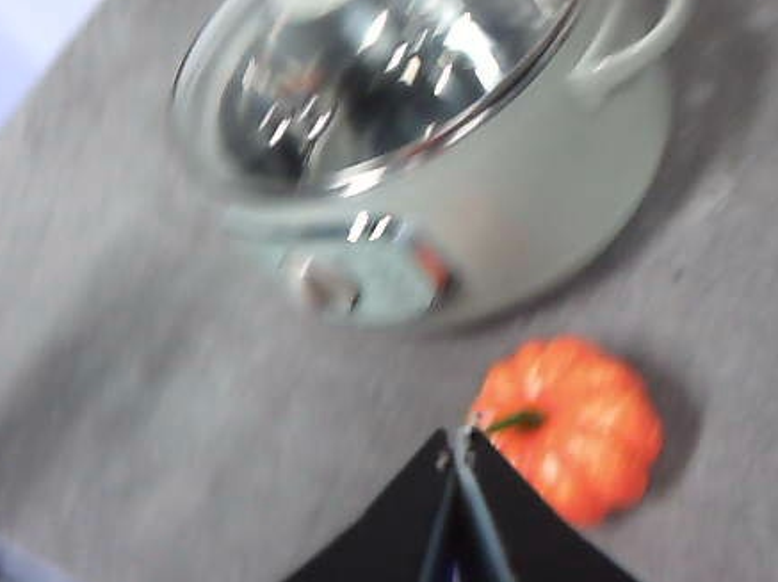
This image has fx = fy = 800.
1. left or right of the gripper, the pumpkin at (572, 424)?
Right!
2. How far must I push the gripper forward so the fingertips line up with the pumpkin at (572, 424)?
The pumpkin at (572, 424): 6.8 inches.
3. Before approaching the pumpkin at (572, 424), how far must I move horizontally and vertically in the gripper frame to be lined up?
It's 1.9 inches to the right and 3.8 inches down.
